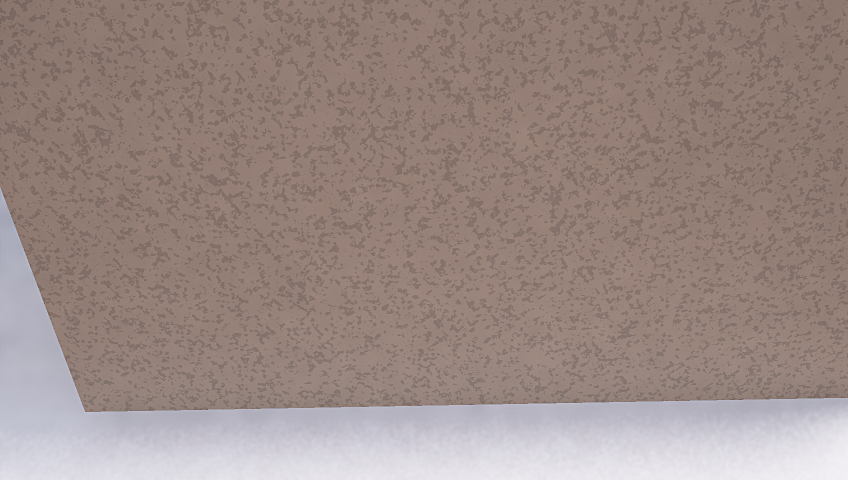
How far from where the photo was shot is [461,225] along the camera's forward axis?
12.75 inches

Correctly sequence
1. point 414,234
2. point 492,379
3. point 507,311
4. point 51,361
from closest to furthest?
point 414,234 < point 507,311 < point 492,379 < point 51,361

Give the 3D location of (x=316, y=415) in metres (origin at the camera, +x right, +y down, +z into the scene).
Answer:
(-0.052, 0.085, 0.379)

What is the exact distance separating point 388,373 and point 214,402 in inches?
3.44

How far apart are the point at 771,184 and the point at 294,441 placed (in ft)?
0.78

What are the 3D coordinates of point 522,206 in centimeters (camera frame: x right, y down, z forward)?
(4.0, -1.4, 31.9)

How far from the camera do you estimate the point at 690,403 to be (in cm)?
37.8

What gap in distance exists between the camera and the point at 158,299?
34.6cm

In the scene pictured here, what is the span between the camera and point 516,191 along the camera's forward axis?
0.32 meters

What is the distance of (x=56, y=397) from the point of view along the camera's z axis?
15.49 inches

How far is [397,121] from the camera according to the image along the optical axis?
0.30 meters

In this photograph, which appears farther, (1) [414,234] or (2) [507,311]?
(2) [507,311]

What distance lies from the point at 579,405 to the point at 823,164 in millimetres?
154

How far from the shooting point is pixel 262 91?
0.29m

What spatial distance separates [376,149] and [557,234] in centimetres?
8.4

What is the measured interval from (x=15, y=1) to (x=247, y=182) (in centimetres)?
10.2

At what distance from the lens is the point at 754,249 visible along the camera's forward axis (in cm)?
33.0

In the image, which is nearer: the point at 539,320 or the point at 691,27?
the point at 691,27

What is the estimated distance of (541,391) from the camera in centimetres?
37.7

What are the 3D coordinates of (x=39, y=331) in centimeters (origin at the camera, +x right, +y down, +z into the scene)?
(-21.5, 5.1, 43.7)

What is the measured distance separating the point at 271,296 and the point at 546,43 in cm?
16.0

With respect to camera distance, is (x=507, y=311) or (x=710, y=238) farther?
(x=507, y=311)

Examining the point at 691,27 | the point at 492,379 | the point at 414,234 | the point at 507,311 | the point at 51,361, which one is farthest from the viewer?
the point at 51,361
